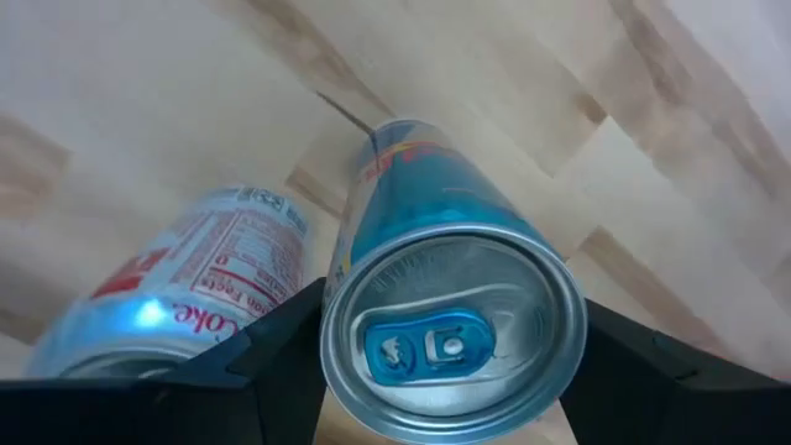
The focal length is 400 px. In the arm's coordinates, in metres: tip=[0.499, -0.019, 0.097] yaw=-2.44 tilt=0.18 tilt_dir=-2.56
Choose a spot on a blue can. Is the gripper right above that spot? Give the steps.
Blue can: pixel (433, 284)
Going straight down, the gripper lands at: (436, 295)
Error right in the picture ≈ -0.009 m
Error up in the picture ≈ 0.021 m
Picture right, in the arm's axes = (cos(yaw), sin(yaw)) = (cos(-2.44), sin(-2.44)) = (-0.764, -0.645)
Picture up, in the arm's axes = (-sin(yaw), cos(yaw)) = (0.645, -0.764)
Move = error right · picture right + error up · picture up = -0.009 · (-0.764, -0.645) + 0.021 · (0.645, -0.764) = (0.020, -0.010) m
Target = tip + move = (0.499, -0.019) + (0.020, -0.010) = (0.519, -0.029) m
Distance to move = √(0.020² + (-0.010)²) = 0.022 m
Lined up (within 0.02 m)? 0.022 ≥ 0.02, so no
